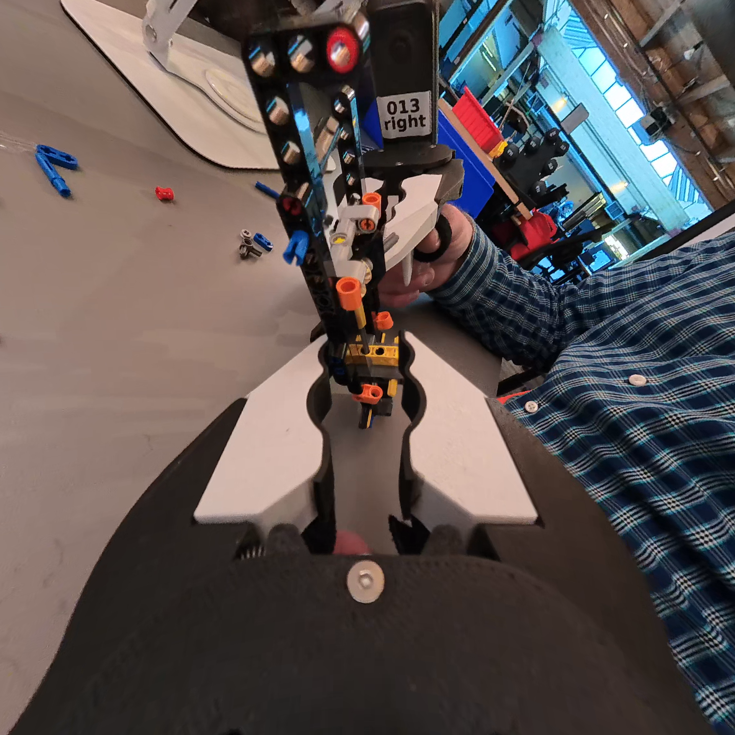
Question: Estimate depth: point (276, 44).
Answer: 64 millimeters

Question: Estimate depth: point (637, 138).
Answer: 4894 millimeters

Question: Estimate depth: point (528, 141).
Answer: 1600 millimeters

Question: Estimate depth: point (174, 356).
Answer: 159 millimeters

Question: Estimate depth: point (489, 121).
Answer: 1506 millimeters

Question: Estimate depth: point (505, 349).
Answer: 441 millimeters

